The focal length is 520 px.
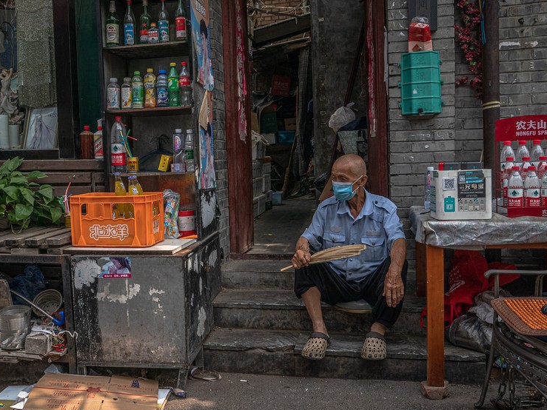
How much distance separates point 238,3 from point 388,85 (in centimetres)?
185

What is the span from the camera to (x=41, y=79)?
4.86 metres

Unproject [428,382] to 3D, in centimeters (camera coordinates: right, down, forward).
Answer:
(104, 119, 354)

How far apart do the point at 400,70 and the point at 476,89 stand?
0.70 metres

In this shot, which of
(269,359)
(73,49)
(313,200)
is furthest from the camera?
(313,200)

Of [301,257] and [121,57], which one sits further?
[121,57]

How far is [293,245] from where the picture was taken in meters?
5.83

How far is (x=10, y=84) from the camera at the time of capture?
5.00m

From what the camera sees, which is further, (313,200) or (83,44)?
(313,200)

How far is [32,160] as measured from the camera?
4.64 m

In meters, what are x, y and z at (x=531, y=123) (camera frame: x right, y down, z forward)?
(1.85, -0.58, 3.82)

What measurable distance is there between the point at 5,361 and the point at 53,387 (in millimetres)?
581

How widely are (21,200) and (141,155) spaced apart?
3.49 ft

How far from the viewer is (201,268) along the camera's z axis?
13.4ft

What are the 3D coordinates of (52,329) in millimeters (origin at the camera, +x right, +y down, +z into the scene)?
(-1629, 918, 3804)

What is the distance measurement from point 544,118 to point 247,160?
9.05 feet

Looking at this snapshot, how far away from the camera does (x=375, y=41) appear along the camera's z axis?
4.67 meters

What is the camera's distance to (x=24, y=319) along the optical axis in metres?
3.82

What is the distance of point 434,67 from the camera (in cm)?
426

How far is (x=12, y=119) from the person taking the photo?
5006mm

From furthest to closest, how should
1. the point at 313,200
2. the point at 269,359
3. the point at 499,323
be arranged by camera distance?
1. the point at 313,200
2. the point at 269,359
3. the point at 499,323

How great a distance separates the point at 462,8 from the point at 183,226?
296cm
